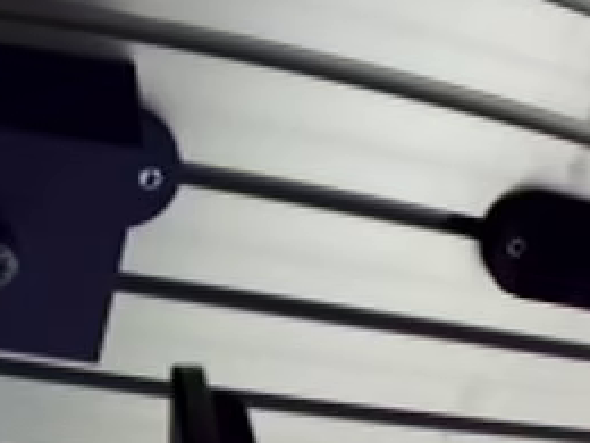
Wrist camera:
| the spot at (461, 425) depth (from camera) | 16.0 in |
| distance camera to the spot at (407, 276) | 13.9 in |
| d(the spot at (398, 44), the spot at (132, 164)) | 4.7 in |
